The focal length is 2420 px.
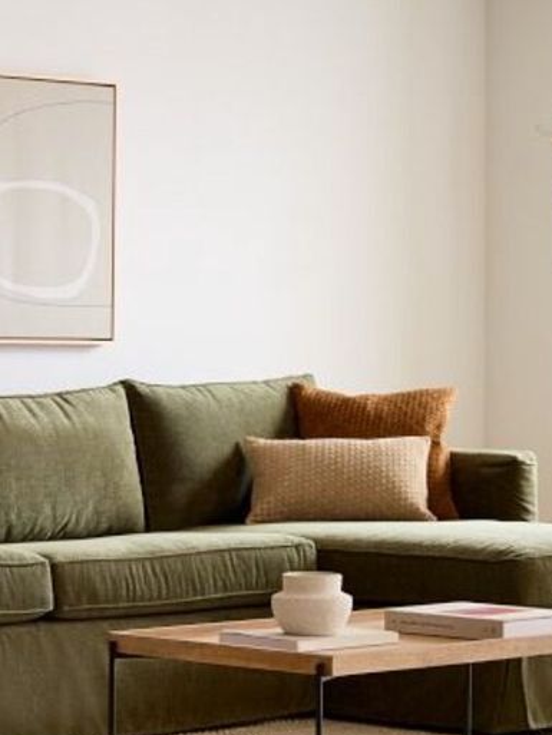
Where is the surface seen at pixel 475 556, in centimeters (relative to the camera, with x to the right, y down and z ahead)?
(46, 44, 565)

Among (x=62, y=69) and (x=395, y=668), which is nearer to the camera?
(x=395, y=668)

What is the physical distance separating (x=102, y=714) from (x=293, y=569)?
661mm

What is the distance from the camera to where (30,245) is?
6.57 metres

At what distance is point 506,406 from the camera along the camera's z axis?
7753mm

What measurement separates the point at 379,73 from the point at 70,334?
1445 millimetres

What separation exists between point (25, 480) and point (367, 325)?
1784mm

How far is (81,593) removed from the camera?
5.43m

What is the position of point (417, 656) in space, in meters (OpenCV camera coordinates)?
(0.25, 0.50, 4.18)

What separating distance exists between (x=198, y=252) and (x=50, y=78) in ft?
2.37

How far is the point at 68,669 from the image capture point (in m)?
5.40

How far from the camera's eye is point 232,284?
280 inches

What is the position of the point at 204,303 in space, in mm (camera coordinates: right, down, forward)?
(-208, -187, 7040)

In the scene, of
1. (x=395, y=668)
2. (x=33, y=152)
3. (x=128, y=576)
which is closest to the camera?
(x=395, y=668)

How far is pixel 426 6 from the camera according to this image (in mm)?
7607

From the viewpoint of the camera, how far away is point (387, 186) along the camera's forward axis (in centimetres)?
750

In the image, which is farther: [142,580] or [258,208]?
[258,208]

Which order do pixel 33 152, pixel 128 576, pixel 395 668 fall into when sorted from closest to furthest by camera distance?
1. pixel 395 668
2. pixel 128 576
3. pixel 33 152

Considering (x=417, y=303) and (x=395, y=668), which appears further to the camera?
(x=417, y=303)

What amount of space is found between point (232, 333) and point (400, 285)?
691 millimetres

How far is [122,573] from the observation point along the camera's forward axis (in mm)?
5509

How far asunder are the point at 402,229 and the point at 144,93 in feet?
3.53

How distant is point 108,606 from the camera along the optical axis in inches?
215
